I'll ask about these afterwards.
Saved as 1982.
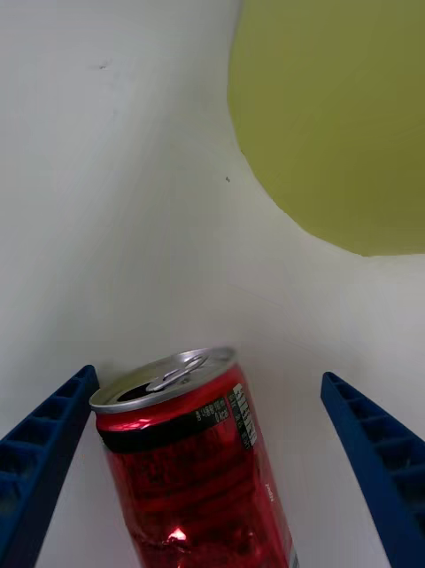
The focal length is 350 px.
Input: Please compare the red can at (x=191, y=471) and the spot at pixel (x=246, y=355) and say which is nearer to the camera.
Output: the red can at (x=191, y=471)
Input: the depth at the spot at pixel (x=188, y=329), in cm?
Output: 15.0 cm
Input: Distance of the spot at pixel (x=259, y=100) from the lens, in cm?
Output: 12.9 cm
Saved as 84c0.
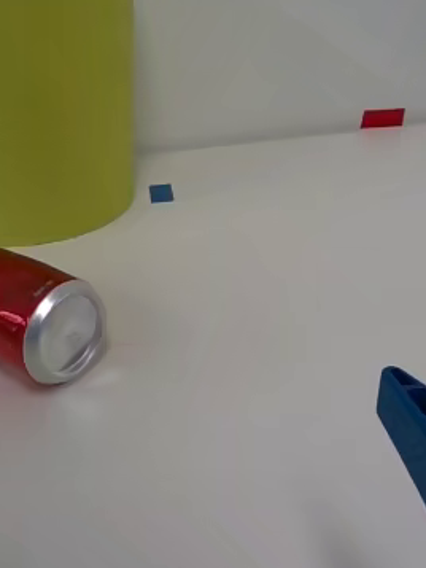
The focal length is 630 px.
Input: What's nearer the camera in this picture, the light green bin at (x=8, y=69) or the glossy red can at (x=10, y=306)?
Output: the glossy red can
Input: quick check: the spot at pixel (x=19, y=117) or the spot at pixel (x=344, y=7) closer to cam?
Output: the spot at pixel (x=19, y=117)
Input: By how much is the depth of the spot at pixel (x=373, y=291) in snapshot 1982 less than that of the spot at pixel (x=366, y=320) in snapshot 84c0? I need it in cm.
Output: 17.7 cm
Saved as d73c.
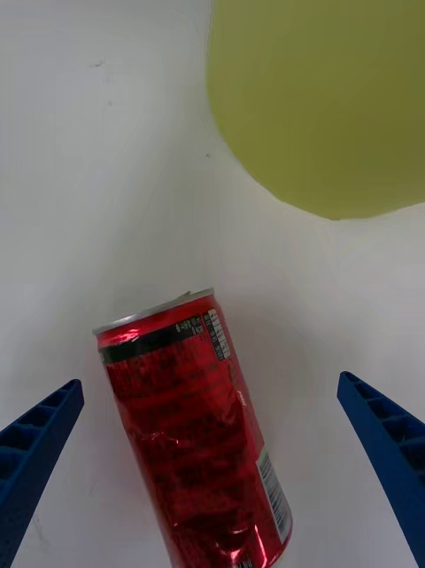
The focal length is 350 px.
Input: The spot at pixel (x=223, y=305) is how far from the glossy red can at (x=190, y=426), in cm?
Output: 7.3 cm
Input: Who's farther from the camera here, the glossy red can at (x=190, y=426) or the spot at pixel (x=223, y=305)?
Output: the spot at pixel (x=223, y=305)
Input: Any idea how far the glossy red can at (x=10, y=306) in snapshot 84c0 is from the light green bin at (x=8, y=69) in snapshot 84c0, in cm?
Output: 16.7 cm
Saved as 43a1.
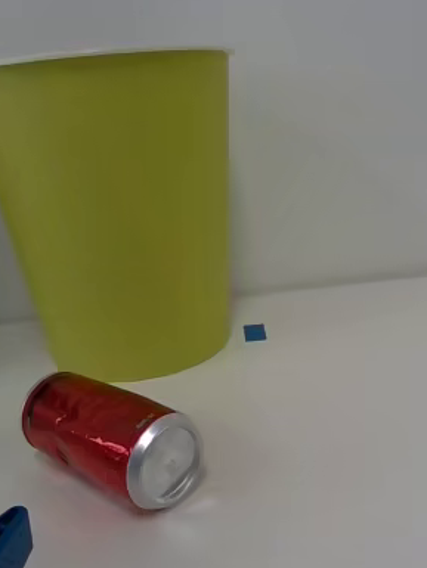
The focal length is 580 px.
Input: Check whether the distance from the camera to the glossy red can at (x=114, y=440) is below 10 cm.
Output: no
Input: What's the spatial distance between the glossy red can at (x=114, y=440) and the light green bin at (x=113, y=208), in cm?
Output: 17.2 cm
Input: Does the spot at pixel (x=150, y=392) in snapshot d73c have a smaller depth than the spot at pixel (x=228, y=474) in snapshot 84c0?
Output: yes
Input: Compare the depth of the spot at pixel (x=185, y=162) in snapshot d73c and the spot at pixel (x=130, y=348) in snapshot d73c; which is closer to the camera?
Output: the spot at pixel (x=130, y=348) in snapshot d73c
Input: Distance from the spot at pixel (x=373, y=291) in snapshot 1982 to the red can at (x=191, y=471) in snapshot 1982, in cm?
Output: 12.6 cm
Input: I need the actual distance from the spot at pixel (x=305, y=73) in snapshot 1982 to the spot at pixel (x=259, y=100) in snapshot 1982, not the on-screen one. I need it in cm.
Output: 3.1 cm
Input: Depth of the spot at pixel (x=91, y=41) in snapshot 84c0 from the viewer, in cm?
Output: 38.7 cm
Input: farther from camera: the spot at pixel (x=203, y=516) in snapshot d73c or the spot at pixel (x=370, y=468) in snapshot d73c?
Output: the spot at pixel (x=370, y=468) in snapshot d73c
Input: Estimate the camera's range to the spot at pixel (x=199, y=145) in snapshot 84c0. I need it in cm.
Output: 61.4 cm
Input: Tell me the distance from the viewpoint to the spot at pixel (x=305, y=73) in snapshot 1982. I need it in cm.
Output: 10.0 cm
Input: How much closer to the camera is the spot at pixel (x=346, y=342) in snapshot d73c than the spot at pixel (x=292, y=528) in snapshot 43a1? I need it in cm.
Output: 8.0 cm
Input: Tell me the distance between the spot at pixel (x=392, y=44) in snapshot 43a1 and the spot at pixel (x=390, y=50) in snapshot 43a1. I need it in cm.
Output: 0.5 cm
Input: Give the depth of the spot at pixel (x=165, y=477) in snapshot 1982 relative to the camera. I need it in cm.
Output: 9.5 cm
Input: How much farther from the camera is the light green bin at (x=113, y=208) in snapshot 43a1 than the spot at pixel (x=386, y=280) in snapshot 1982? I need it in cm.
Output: 22.5 cm
